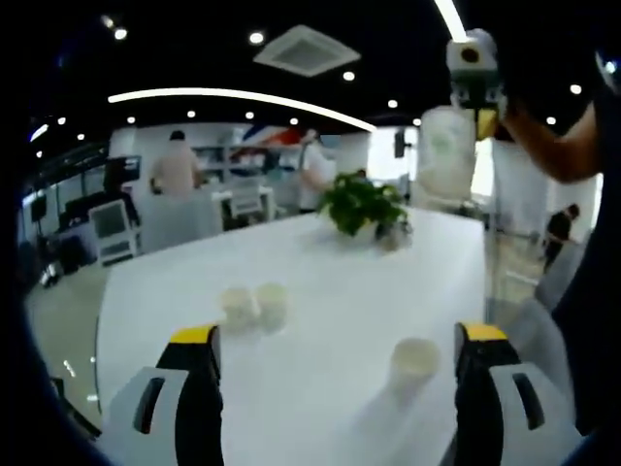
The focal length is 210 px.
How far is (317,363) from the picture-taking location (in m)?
0.330

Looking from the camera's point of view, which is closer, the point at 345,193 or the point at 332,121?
the point at 345,193

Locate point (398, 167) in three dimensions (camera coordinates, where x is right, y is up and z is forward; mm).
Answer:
(1935, 2034, 5448)

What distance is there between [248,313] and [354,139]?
6.767 meters

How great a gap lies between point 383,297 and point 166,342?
0.565 m

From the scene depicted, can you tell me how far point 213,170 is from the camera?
434.3 cm

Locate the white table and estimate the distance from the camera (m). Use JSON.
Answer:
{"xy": [321, 261], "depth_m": 0.756}

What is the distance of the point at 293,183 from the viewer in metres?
5.426

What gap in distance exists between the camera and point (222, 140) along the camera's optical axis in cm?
434.2

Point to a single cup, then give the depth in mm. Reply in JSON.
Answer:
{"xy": [415, 360], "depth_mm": 223}

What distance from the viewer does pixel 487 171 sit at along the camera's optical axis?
152.24 inches

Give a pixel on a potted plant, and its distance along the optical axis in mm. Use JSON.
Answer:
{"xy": [364, 204], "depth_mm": 789}

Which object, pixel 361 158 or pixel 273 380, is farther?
pixel 361 158

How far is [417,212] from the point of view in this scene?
69.67 inches

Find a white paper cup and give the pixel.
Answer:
(446, 155)

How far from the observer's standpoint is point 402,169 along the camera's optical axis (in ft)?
17.668

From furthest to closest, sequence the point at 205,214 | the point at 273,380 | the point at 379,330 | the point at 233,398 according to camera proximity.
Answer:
the point at 205,214
the point at 379,330
the point at 273,380
the point at 233,398

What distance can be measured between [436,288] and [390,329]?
0.827ft

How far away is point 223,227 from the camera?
266.0cm

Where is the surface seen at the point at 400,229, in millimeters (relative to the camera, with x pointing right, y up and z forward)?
(301, 40, 858)

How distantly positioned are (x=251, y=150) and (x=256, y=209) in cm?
304.0
